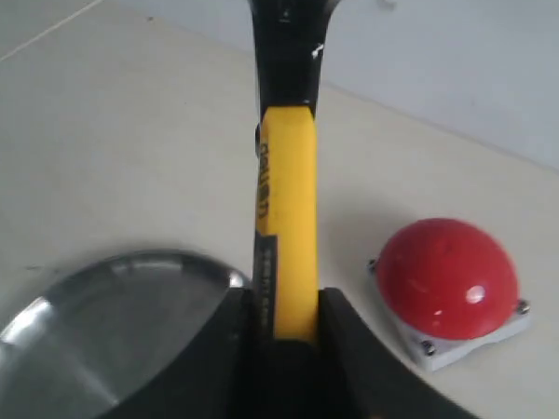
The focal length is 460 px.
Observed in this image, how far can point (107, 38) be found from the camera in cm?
67.3

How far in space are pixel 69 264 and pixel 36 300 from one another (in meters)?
0.043

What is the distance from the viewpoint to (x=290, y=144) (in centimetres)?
10.1

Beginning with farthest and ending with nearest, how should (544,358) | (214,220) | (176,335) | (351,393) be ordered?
(214,220)
(176,335)
(544,358)
(351,393)

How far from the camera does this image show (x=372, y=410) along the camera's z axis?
0.207 feet

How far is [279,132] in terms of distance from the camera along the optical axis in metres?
0.102

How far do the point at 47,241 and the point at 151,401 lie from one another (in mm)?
443

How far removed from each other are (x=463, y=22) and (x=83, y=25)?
22.79 inches

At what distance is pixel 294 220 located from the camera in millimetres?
97

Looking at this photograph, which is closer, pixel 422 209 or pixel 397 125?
pixel 422 209

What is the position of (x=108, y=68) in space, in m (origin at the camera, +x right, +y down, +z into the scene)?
(-0.233, -0.193, 0.625)

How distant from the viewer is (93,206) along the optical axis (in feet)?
1.555

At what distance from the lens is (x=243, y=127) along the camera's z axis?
515 mm

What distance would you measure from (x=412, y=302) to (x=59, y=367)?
0.907 feet

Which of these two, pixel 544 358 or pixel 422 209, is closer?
pixel 544 358

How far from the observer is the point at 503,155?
437 millimetres

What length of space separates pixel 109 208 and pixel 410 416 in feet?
1.474

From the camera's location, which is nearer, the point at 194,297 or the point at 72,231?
the point at 194,297

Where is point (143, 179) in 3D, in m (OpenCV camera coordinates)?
(-0.145, -0.032, 0.488)

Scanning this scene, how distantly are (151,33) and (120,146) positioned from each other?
0.753ft

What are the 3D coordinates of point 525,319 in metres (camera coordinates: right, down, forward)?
(0.168, 0.075, 0.318)

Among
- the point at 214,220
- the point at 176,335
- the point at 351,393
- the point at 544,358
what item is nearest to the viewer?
the point at 351,393

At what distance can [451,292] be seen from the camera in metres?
0.292
